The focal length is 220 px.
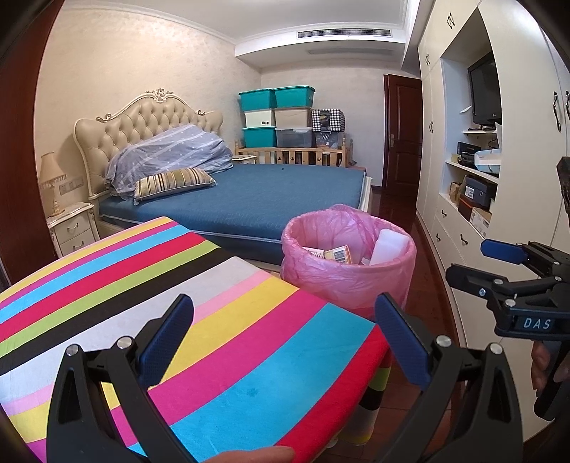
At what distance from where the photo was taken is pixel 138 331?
0.191m

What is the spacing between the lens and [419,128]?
2.680 meters

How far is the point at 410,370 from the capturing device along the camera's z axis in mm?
64

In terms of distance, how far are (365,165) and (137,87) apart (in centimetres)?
354.2

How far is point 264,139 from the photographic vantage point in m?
3.124

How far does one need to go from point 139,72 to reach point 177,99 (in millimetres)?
607

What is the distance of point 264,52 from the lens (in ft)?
8.649

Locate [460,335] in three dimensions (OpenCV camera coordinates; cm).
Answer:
(91.8, 53.2, 77.9)

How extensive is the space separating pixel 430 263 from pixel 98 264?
78.14 inches

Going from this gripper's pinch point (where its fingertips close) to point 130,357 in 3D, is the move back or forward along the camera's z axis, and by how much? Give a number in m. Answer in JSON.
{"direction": "back", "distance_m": 0.075}

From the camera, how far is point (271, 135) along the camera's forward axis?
3.054 m

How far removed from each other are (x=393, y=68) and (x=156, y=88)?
3492 mm

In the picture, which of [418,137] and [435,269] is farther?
[418,137]

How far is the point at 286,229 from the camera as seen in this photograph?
37.5cm

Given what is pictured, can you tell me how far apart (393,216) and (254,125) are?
241.8 centimetres

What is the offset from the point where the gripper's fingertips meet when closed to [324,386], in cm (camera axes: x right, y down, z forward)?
(3.5, 9.6, 2.4)

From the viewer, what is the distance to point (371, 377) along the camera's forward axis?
0.159 metres

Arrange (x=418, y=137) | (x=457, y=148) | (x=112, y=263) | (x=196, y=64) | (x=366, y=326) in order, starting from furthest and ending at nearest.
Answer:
(x=418, y=137)
(x=196, y=64)
(x=457, y=148)
(x=112, y=263)
(x=366, y=326)

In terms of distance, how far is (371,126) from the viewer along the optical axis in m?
3.156

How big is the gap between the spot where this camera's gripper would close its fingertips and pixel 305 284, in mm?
185

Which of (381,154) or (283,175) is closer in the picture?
(283,175)

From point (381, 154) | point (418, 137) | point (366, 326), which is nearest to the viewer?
point (366, 326)

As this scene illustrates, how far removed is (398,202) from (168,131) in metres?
3.149

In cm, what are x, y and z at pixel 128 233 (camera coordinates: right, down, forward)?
(-37.1, -0.1, 42.9)

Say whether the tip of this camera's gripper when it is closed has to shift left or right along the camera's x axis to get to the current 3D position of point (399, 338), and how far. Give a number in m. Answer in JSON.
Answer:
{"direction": "right", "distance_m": 0.050}

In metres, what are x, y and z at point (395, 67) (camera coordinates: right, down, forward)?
(1.844, -2.759, 2.495)
